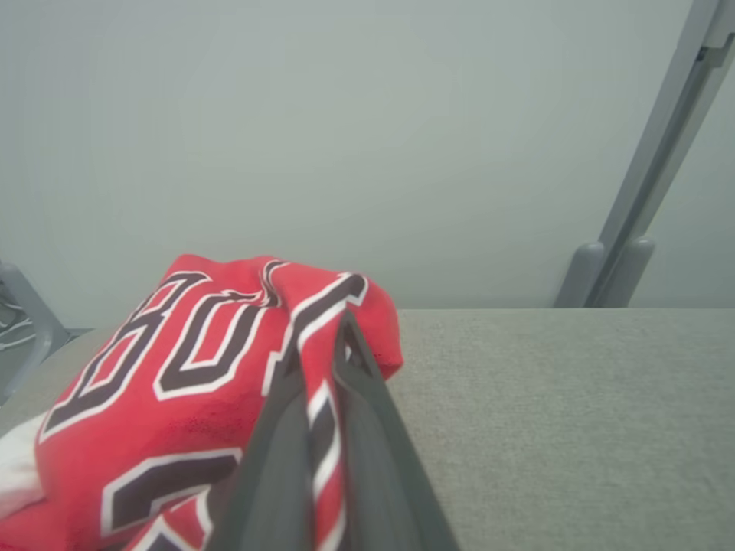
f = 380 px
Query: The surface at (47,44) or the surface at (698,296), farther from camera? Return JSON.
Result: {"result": "surface at (698,296)"}
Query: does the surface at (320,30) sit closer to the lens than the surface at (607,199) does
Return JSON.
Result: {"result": true}
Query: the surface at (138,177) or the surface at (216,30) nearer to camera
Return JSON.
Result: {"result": "surface at (216,30)"}
